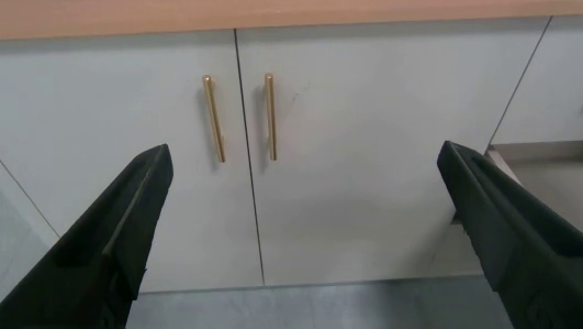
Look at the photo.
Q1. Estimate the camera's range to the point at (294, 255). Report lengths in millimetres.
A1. 773 millimetres

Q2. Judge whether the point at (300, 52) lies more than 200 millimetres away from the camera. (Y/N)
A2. Y

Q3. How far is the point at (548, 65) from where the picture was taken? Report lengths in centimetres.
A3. 50.0 centimetres

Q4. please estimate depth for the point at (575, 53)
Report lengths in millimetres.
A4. 490 millimetres

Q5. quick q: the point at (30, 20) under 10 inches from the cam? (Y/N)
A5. N

